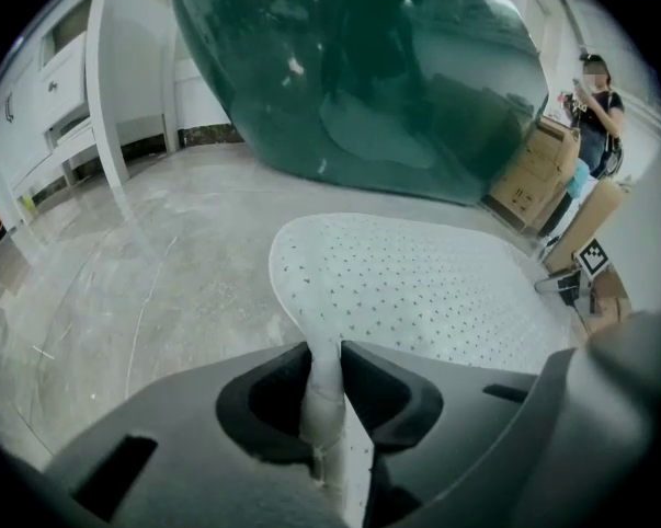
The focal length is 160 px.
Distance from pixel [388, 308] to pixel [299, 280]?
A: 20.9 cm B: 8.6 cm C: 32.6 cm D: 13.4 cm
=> B
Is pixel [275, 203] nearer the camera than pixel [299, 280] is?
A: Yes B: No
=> B
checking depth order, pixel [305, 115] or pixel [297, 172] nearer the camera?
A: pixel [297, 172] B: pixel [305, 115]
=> B
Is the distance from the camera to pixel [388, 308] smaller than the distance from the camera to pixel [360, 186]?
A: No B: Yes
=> B
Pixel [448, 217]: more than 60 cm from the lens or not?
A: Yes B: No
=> B
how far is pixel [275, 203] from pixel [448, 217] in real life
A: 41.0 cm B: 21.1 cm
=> A
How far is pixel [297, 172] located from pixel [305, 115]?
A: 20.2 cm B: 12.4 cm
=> B
